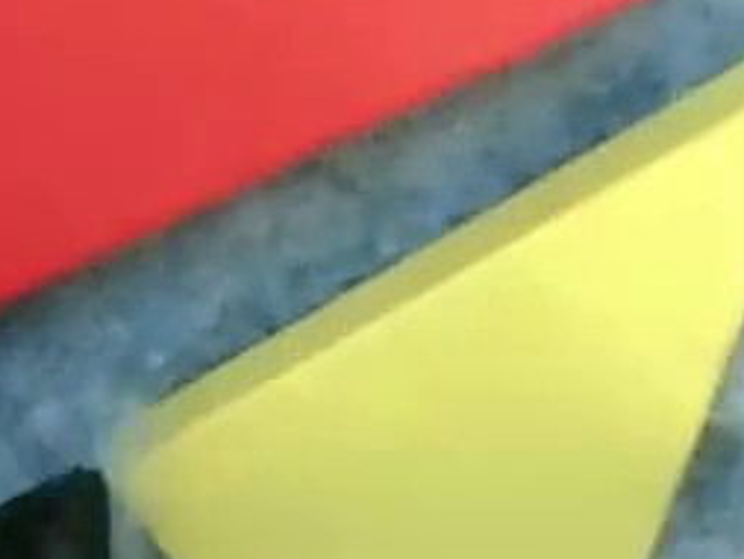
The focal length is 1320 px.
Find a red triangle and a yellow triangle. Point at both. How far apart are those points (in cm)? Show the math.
Red triangle: at (16, 42), depth ≈ 9.9 cm
Yellow triangle: at (498, 469), depth ≈ 11.2 cm
Offset across the image ≈ 5.2 cm
Depth offset = 11.2 − 9.9 = 1.3 cm
Straight-line distance = √(offset across the image² + depth offset²) = √(5.2² + 1.3²) = 5.4 cm
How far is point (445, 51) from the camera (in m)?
0.099
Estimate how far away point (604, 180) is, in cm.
10.4
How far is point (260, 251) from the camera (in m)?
0.115
